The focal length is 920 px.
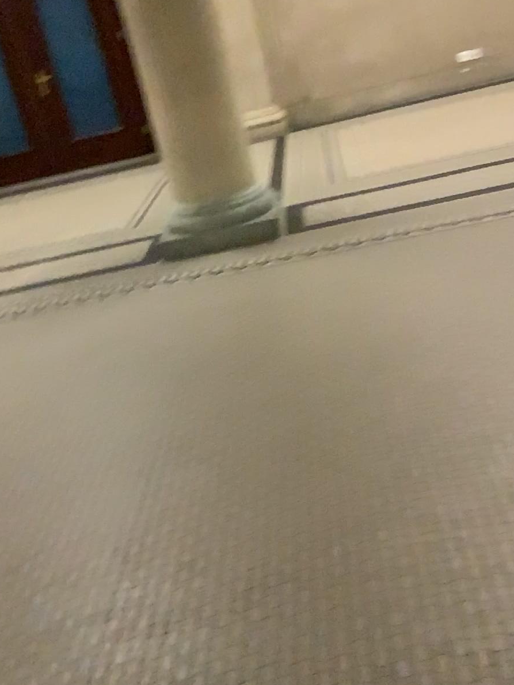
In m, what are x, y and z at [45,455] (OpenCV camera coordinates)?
(-0.76, 0.40, 3.30)

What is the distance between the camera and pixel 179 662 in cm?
211

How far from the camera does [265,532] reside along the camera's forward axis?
2514mm

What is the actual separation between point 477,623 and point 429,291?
2.08 meters

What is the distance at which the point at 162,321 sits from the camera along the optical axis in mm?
4408

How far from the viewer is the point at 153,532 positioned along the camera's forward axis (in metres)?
2.65

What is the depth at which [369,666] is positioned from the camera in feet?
6.43

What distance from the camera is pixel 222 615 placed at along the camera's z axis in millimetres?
2227

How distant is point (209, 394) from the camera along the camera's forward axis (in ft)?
11.4

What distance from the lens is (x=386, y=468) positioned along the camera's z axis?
2677 mm

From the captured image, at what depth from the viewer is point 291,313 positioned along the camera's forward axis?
13.4 feet

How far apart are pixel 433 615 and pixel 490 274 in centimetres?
214

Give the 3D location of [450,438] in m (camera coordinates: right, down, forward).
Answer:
(0.56, 0.28, 2.75)

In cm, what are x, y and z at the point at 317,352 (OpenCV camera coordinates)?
(23, 4, 362)
